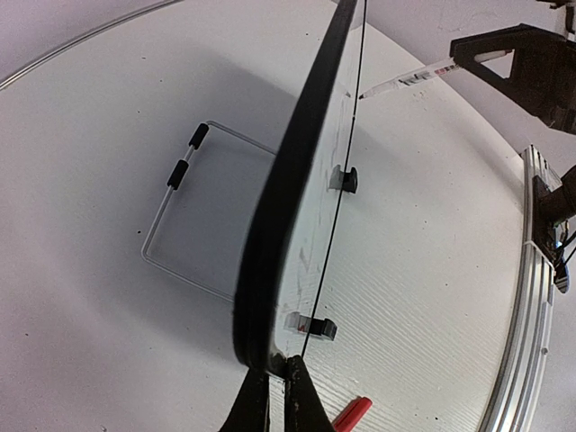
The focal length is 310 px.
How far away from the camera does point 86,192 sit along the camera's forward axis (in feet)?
0.79

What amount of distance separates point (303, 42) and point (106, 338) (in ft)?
1.56

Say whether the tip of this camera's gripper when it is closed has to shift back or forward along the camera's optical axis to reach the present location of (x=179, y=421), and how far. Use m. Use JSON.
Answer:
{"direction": "forward", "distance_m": 0.090}

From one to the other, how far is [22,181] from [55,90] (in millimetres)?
127

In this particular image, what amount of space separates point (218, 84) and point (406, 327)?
34.3cm

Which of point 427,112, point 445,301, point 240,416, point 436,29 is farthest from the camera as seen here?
point 436,29

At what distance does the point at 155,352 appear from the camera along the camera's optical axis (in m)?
0.20

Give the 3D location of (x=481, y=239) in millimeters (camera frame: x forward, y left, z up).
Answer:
(365, -281, -41)

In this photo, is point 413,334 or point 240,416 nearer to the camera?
point 240,416

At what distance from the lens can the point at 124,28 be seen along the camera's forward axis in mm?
353

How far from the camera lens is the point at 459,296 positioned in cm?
31.0

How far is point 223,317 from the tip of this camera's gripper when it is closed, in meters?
0.15

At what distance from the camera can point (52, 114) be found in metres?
0.26

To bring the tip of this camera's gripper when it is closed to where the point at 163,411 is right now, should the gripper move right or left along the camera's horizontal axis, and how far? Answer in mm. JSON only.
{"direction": "left", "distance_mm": 88}

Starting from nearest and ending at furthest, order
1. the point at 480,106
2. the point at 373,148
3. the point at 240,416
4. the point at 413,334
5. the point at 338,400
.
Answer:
the point at 240,416, the point at 338,400, the point at 413,334, the point at 373,148, the point at 480,106

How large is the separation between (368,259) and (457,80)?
514 mm

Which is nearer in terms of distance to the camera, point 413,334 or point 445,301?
point 413,334

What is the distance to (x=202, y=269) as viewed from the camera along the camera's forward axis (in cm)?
24.4

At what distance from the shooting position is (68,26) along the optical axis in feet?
1.04

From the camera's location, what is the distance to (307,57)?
42.4 cm

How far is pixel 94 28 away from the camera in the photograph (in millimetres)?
345

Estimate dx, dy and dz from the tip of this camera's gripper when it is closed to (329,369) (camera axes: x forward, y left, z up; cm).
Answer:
(14.2, -4.2, -8.4)

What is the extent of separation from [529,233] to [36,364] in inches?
26.26

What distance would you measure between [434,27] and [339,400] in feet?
2.23

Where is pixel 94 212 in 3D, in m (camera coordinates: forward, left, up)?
(0.235, 0.162, -0.002)

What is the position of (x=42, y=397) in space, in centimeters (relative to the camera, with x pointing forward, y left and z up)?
(15.6, 18.3, -14.4)

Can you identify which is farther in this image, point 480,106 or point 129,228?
point 480,106
